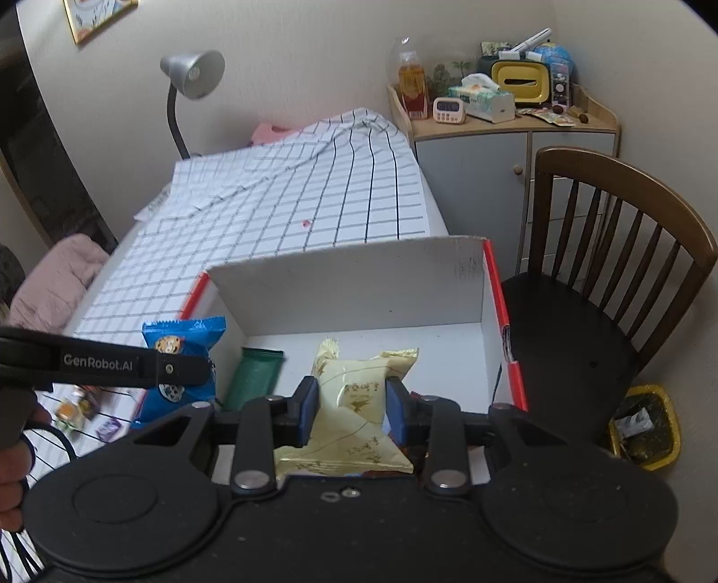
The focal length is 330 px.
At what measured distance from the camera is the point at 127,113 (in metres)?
0.834

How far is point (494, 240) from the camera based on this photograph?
2.827 ft

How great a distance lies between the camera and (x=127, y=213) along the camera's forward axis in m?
1.130

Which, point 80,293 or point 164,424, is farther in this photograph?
point 80,293

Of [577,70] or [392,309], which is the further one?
[577,70]

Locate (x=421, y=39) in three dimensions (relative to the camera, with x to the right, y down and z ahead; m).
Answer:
(0.198, -0.768, 0.720)

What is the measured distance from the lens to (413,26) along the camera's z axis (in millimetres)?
707

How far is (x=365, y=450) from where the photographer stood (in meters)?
0.128

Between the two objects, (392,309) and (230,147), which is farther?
(230,147)

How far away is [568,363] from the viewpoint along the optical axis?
580 millimetres

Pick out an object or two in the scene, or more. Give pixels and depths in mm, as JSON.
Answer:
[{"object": "wooden chair", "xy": [557, 325], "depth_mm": 647}, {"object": "cabinet", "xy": [503, 171], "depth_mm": 713}, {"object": "pale yellow packet", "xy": [350, 404], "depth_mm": 133}, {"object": "green packet", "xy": [254, 372], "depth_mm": 340}]

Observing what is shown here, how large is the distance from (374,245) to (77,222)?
385.8cm

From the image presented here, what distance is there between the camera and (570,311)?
26.07 inches

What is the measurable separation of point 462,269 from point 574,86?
903mm

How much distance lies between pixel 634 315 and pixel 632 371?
0.481 ft

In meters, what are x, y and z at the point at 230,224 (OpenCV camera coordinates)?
(-0.242, -0.162, 0.619)

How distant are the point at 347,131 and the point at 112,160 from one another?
0.942 meters

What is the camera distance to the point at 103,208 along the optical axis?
1.099 m
